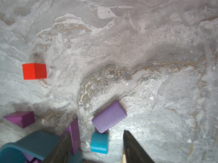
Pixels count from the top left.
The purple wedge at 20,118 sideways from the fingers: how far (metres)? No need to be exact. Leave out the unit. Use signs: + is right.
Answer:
-0.17
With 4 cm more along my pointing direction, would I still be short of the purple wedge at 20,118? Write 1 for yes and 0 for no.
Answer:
1
